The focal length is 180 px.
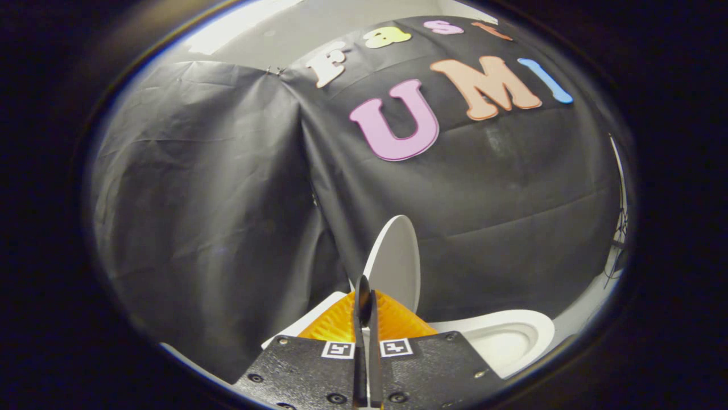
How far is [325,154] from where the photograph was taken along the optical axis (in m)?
0.684

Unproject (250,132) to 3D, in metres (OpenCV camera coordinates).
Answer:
(-0.447, -0.329, 0.522)

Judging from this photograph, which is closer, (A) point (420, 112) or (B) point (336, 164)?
(A) point (420, 112)

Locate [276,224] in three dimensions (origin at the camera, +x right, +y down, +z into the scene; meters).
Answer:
(-0.279, 0.053, 0.498)

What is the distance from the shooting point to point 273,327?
36.8cm

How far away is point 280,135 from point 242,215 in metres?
0.388

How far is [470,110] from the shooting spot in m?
0.443

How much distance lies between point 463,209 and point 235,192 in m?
0.681

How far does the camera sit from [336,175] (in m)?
0.671

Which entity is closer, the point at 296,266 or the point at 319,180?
the point at 296,266

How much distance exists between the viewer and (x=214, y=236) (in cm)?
34.0

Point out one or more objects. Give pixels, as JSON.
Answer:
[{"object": "toilet bowl", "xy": [507, 342]}, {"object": "toilet lid", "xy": [396, 265]}, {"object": "black cloth wall", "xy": [199, 199]}]

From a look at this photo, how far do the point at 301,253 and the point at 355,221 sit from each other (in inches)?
8.91

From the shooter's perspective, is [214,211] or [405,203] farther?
[405,203]

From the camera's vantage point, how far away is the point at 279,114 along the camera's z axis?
63.4cm

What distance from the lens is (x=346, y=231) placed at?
2.093ft

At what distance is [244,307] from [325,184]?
1.801 ft

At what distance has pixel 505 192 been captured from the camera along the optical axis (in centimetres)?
44.0
